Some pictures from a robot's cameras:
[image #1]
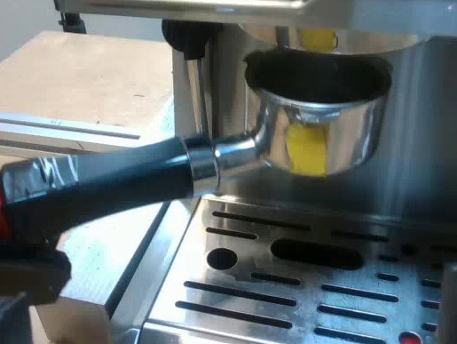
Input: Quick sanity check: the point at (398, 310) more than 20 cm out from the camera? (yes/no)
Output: yes
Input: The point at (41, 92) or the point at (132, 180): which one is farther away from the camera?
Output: the point at (41, 92)
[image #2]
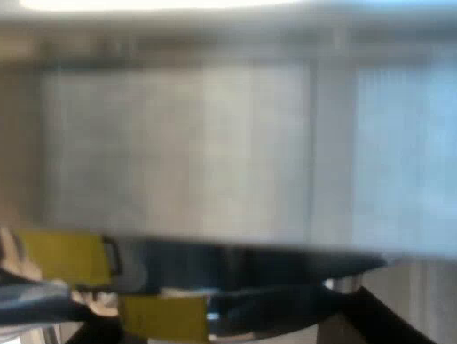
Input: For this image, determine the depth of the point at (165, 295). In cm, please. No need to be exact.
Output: 9 cm
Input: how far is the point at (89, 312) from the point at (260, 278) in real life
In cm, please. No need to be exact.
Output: 3 cm
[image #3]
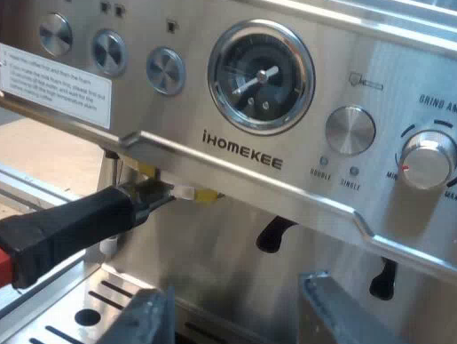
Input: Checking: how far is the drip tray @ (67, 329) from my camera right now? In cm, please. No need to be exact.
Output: 38 cm
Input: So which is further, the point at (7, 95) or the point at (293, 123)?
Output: the point at (7, 95)
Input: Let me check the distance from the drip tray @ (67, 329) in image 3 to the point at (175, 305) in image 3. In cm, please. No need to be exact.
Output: 9 cm
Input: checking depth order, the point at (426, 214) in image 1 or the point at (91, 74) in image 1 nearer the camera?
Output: the point at (426, 214) in image 1
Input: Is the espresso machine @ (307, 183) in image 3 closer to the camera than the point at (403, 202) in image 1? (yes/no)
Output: yes
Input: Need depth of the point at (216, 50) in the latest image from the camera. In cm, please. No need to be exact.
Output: 23 cm
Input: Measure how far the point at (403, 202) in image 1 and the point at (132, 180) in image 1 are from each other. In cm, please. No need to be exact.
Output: 20 cm
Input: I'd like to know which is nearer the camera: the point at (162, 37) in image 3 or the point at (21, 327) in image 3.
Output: the point at (162, 37) in image 3
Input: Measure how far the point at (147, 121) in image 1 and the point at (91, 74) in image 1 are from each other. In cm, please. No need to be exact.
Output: 14 cm
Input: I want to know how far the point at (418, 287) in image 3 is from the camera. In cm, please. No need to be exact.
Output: 34 cm
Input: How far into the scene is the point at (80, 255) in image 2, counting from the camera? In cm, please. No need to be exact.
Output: 8 cm
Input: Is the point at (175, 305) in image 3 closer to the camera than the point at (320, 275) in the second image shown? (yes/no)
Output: no
